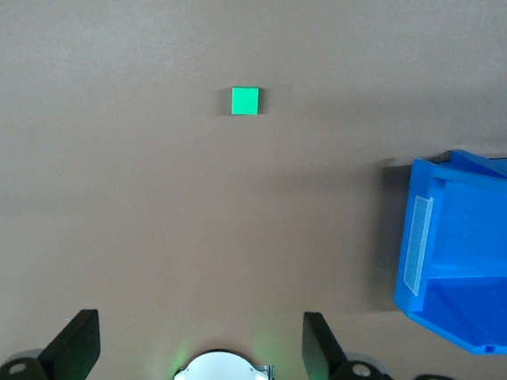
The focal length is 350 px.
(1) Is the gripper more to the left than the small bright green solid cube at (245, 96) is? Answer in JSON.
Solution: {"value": true}
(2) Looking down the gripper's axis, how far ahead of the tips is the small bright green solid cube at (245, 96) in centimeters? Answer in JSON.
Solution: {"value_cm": 31.8}
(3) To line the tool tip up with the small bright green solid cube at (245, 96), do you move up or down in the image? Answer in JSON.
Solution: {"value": "up"}
